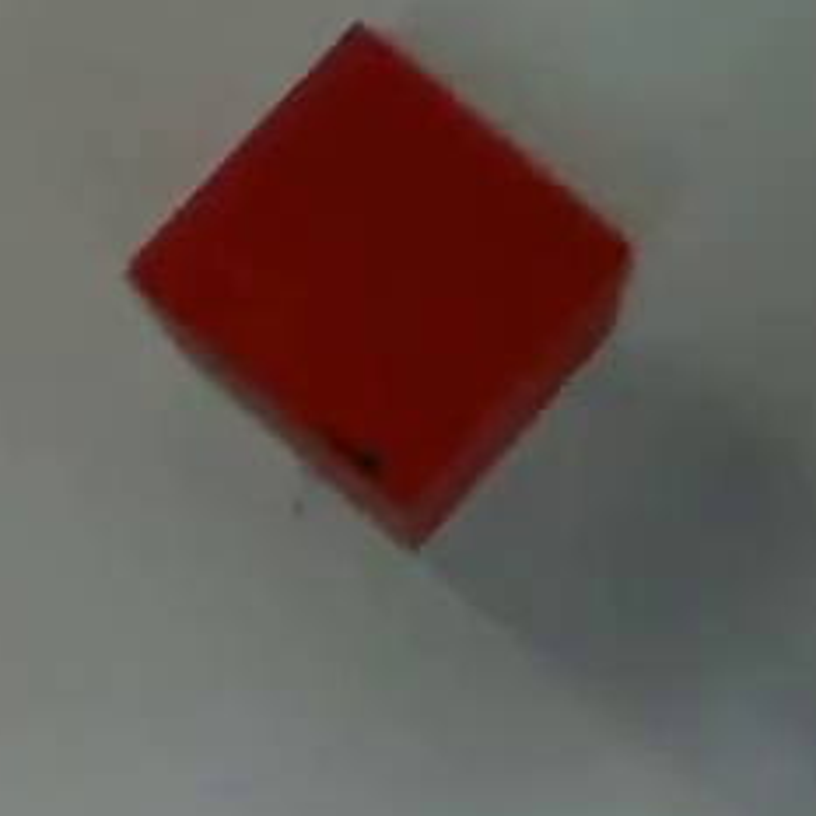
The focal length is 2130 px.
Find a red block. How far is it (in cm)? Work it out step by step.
Pixel: (383, 271)
Endpoints: (264, 416), (508, 142)
Size in pixels = √((508 − 264)² + (416 − 142)²) = 367 px
Real size ≈ 4.9 cm
Depth = focal length × real size / size in pixels = 2130 × 4.9 / 367 = 28.4 cm
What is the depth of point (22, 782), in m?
0.314
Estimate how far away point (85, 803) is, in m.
0.314
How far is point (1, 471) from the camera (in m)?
0.321
